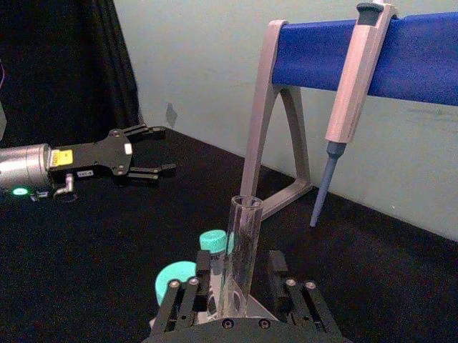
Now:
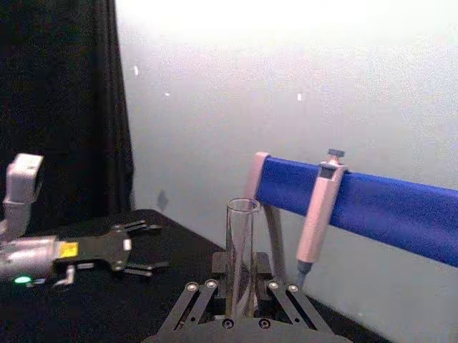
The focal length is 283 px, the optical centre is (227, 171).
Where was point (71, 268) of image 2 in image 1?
[69, 176]
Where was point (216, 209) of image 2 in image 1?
[228, 114]
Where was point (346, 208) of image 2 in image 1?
[392, 67]
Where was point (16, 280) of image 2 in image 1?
[14, 192]
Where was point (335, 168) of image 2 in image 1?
[381, 9]
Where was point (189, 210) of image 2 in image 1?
[200, 120]
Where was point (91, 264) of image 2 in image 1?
[91, 172]
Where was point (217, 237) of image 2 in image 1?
[232, 145]
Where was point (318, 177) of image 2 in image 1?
[356, 26]
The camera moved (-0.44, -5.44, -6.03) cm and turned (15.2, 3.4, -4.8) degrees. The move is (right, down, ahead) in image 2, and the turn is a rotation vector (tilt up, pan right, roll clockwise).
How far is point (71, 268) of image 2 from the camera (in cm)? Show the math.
Match in image 1: (69, 176)
Lens distortion: small
Corrected for the turn = (69, 176) rotated by (-15.2, -3.4, 4.8) degrees = (37, 240)
Shift in x = 37 - 71 = -34 px
Pixels from centre = 37 - 227 = -190 px
Depth = (focal length · move right - pixels from centre · move ahead) / shift = (283 · (-0.44) - (-190) · (-6.03)) / (-34) = (-124.52 - 1145.7) / (-34) = -1270.22 / (-34) = 37.4 cm
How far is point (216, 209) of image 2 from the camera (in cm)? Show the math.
Match in image 1: (228, 114)
Lens distortion: small
Corrected for the turn = (228, 114) rotated by (-15.2, -3.4, 4.8) degrees = (213, 189)
Shift in y = 189 - 209 = -20 px
Pixels from centre = 189 - 171 = 18 px
Depth = (focal length · move down - pixels from centre · move ahead) / shift = (283 · (-5.44) - 18 · (-6.03)) / (-20) = (-1539.52 - (-108.54)) / (-20) = -1430.98 / (-20) = 71.5 cm
